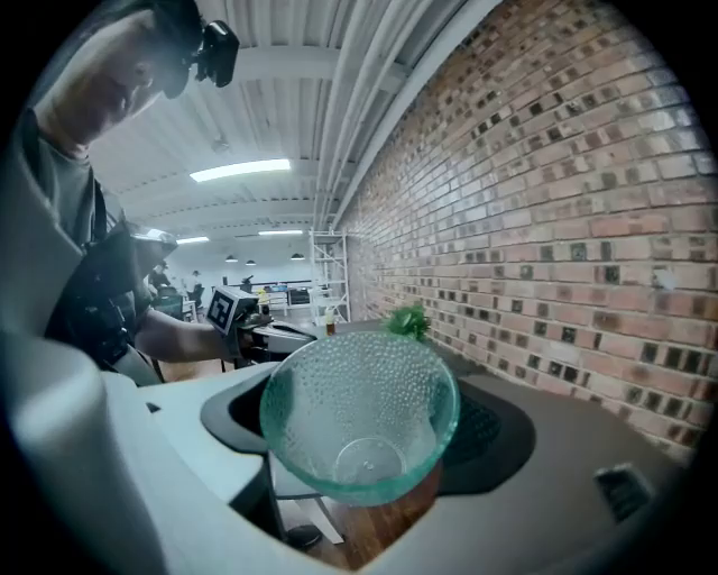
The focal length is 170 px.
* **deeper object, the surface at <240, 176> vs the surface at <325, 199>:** The surface at <325, 199>
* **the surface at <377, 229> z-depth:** 1.62 m
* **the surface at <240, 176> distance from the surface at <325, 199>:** 1.47 m
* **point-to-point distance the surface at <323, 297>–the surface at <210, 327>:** 3.88 m
